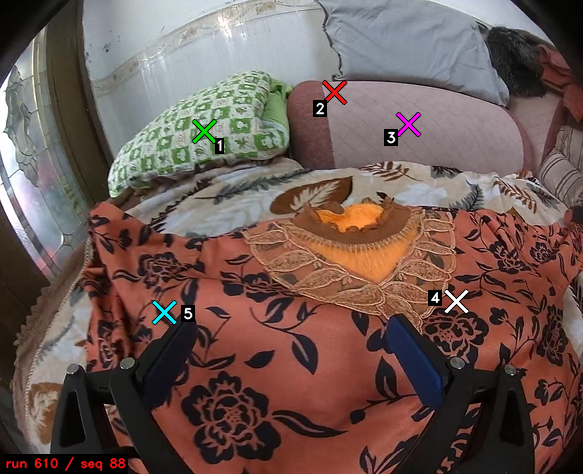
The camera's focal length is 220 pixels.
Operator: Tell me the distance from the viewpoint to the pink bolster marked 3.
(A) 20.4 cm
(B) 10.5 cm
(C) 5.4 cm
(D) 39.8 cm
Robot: D
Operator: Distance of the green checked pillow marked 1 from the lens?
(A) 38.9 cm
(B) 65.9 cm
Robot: A
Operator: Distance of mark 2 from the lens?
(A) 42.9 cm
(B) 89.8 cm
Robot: A
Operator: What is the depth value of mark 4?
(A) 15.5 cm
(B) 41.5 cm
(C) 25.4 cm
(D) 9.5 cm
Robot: A
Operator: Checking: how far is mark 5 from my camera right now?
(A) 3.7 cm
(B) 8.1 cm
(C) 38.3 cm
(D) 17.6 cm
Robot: D
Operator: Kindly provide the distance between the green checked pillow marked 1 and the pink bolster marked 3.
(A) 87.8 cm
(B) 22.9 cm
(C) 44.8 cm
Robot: C
